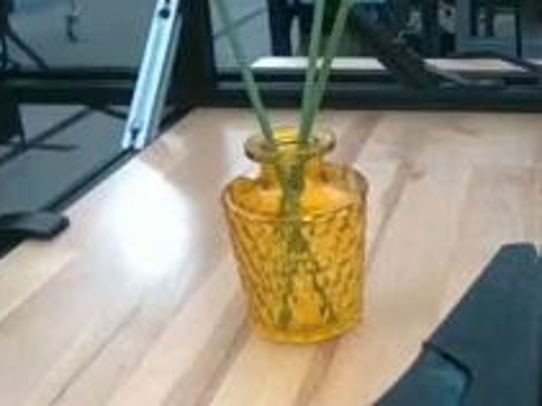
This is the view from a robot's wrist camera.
Input: I'd like the distance from the camera to point (402, 345).
Output: The camera is 41.6 centimeters from point (402, 345).
Input: Point (32, 80) is how far from point (427, 376)?
Output: Approximately 85.2 centimeters.
Input: Tell me the distance from the viewpoint to point (427, 376).
Output: That's 6.9 centimeters.
Input: Which one is farther, camera-wise: point (32, 80) or point (481, 289)?
Output: Point (32, 80) is more distant.
Input: Relative to the camera, is point (484, 399) farther off than point (263, 253)? True or false?
Output: False.
Input: Guess how far point (337, 173) is from the lens.
Output: It's roughly 43.0 centimeters from the lens.
Input: How far is point (263, 253) to point (484, 399)?
Output: ~35.7 centimeters
